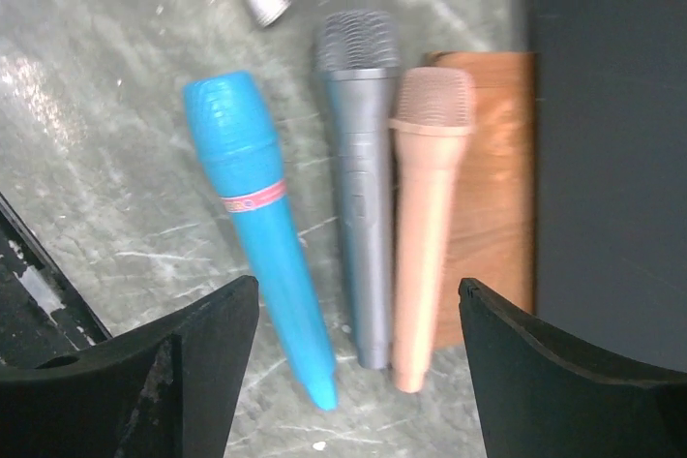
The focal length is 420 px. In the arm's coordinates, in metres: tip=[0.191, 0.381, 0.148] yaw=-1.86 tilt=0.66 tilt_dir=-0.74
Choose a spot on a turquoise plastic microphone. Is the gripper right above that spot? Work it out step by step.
Turquoise plastic microphone: pixel (235, 136)
Going straight down, the gripper lands at: (297, 201)
Gap right in the image ≈ -0.036 m
Gap up in the image ≈ 0.047 m
Image right, in the arm's axes = (cos(yaw), sin(yaw)) = (cos(-1.86), sin(-1.86)) = (-0.285, -0.958)
Image up, in the arm's axes = (-sin(yaw), cos(yaw)) = (0.958, -0.285)
Move = gap right × image right + gap up × image up = -0.036 × (-0.285, -0.958) + 0.047 × (0.958, -0.285) = (0.055, 0.021) m
Target = tip + move = (0.191, 0.381) + (0.055, 0.021) = (0.246, 0.402) m
Length of the move = √(0.055² + 0.021²) = 0.059 m
Lined up (within 0.02 m)? 0.059 ≥ 0.02, so no
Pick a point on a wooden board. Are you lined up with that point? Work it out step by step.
Wooden board: pixel (492, 223)
Going straight down, the gripper lands at: (297, 201)
Gap right in the image ≈ 0.144 m
Gap up in the image ≈ -0.025 m
Image right, in the arm's axes = (cos(yaw), sin(yaw)) = (cos(-1.86), sin(-1.86)) = (-0.285, -0.958)
Image up, in the arm's axes = (-sin(yaw), cos(yaw)) = (0.958, -0.285)
Move = gap right × image right + gap up × image up = 0.144 × (-0.285, -0.958) + (-0.025) × (0.958, -0.285) = (-0.065, -0.131) m
Target = tip + move = (0.191, 0.381) + (-0.065, -0.131) = (0.126, 0.250) m
Length of the move = √((-0.065)² + (-0.131)²) = 0.146 m
Lined up (within 0.02 m)? 0.146 ≥ 0.02, so no
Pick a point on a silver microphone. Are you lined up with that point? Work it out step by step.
Silver microphone: pixel (357, 48)
Going straight down, the gripper lands at: (297, 201)
Gap right in the image ≈ 0.030 m
Gap up in the image ≈ 0.089 m
Image right, in the arm's axes = (cos(yaw), sin(yaw)) = (cos(-1.86), sin(-1.86)) = (-0.285, -0.958)
Image up, in the arm's axes = (-sin(yaw), cos(yaw)) = (0.958, -0.285)
Move = gap right × image right + gap up × image up = 0.030 × (-0.285, -0.958) + 0.089 × (0.958, -0.285) = (0.077, -0.054) m
Target = tip + move = (0.191, 0.381) + (0.077, -0.054) = (0.268, 0.327) m
Length of the move = √(0.077² + (-0.054)²) = 0.094 m
Lined up (within 0.02 m)? 0.094 ≥ 0.02, so no
